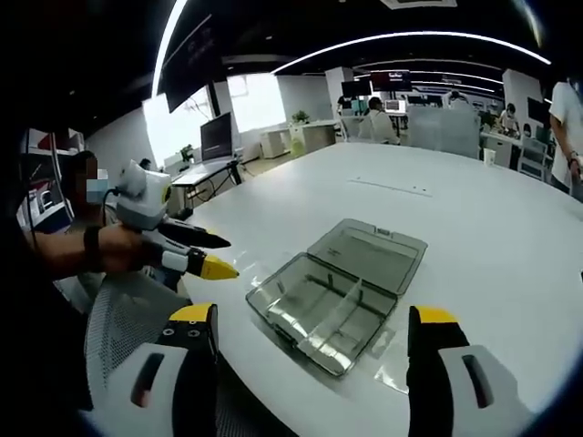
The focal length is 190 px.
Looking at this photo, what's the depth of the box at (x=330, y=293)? The box at (x=330, y=293) sits about 27.5 cm away.
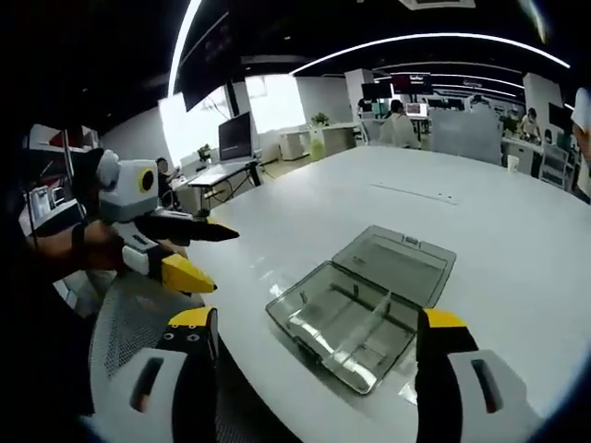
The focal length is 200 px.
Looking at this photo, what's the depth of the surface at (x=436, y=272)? The surface at (x=436, y=272) sits about 23.7 cm away.
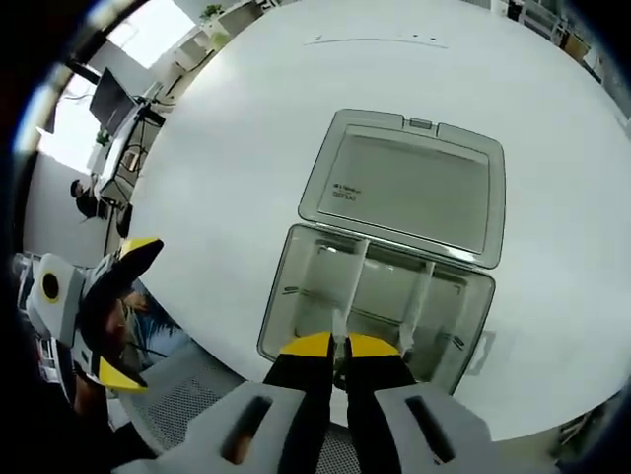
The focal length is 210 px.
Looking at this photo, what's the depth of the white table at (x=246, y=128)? The white table at (x=246, y=128) sits about 26.8 cm away.
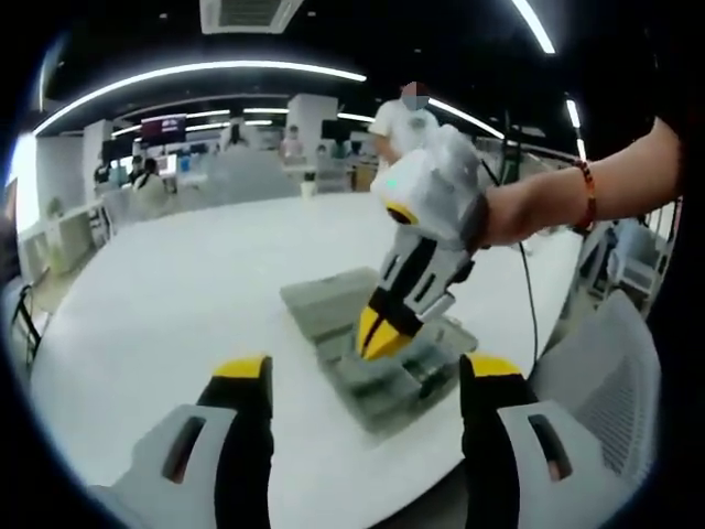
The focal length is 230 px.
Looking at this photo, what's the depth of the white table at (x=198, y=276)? The white table at (x=198, y=276) sits about 41.3 cm away.
